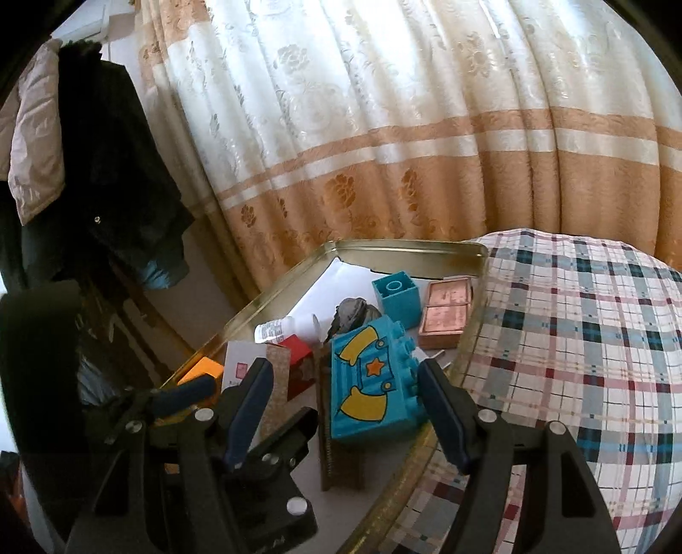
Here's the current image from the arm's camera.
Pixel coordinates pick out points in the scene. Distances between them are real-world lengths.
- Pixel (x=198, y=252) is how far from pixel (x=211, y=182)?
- About 18.9 inches
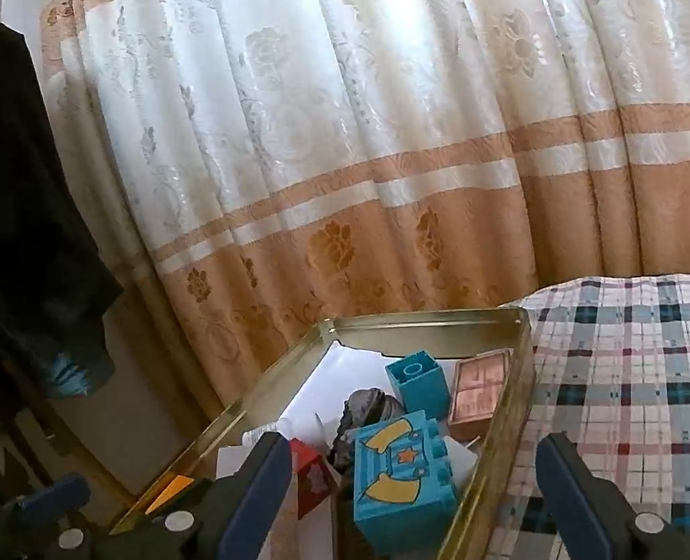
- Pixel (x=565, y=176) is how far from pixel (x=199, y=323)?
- About 32.4 inches
